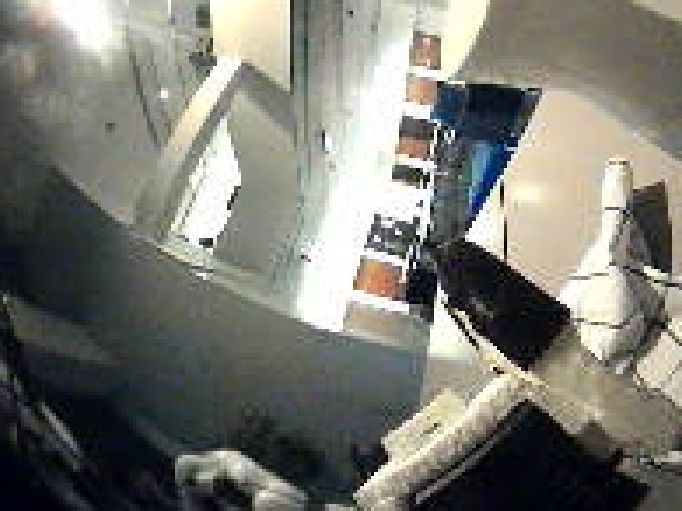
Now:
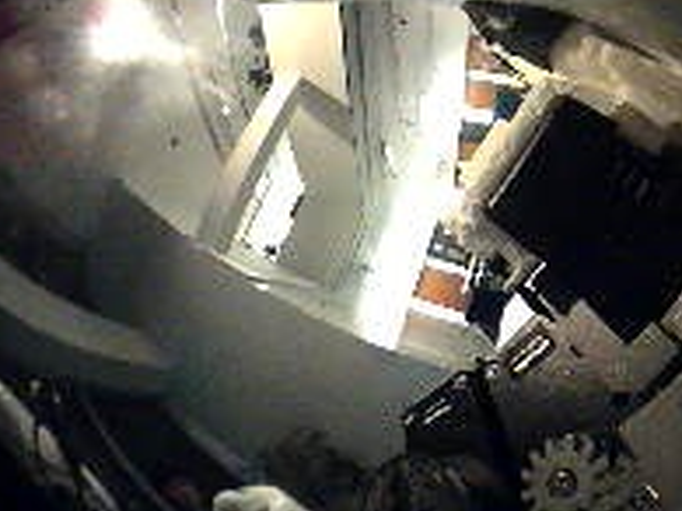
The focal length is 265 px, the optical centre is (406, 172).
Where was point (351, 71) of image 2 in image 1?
[296, 58]
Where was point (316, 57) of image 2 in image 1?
[261, 42]
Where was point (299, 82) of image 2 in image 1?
[241, 66]
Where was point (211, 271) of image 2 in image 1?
[153, 263]
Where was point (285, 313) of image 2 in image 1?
[229, 305]
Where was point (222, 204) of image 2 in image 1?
[159, 194]
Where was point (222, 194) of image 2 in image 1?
[158, 183]
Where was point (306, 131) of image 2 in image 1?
[245, 118]
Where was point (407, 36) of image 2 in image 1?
[354, 27]
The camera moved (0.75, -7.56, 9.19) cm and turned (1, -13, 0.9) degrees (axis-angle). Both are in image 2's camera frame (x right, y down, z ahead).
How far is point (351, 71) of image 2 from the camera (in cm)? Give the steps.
Same point in image 1: (296, 58)
Lens distortion: too large to triangulate
Depth by eye ≈ 374.4 cm
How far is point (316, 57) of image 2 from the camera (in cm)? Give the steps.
Same point in image 1: (261, 42)
Lens distortion: too large to triangulate
Depth by eye ≈ 364.5 cm
